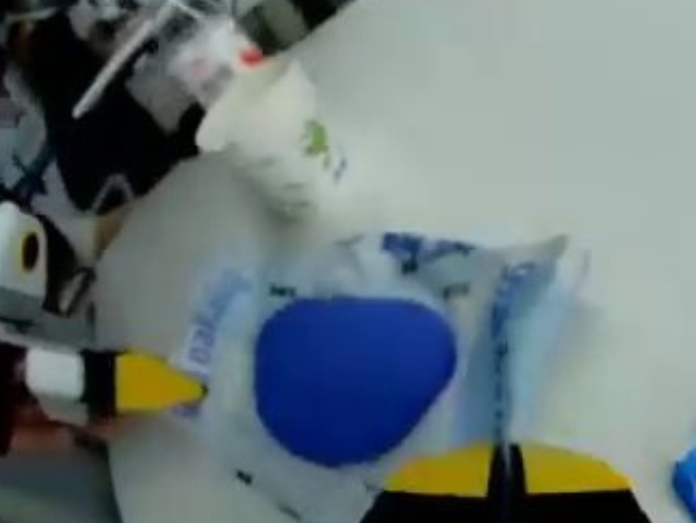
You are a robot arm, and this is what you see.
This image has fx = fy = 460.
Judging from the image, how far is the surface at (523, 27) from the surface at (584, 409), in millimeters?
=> 262
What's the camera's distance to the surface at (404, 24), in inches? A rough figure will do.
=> 15
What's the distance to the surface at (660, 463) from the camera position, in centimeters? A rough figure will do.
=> 11
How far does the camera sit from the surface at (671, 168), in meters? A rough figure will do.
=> 0.16
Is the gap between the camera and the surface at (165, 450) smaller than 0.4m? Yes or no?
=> Yes.
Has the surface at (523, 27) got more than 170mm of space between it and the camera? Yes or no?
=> Yes.
